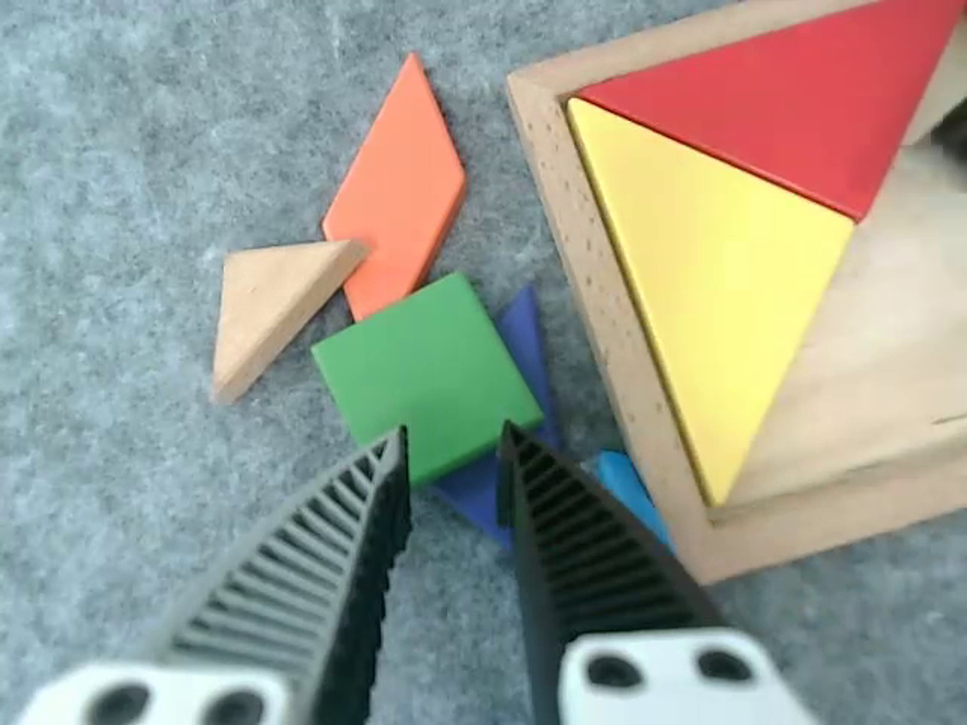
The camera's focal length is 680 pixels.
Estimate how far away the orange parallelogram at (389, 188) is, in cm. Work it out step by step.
Real size ≈ 2.7 cm
Endpoints: (351, 169), (452, 221)
Size in the image = √((452 - 351)² + (221 - 169)²) = 114 px
Distance = focal length × real size / size in the image = 680 × 2.7 / 114 = 16.1 cm
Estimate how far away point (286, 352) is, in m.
0.16
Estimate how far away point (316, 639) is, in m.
0.08
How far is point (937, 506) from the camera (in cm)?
13.5
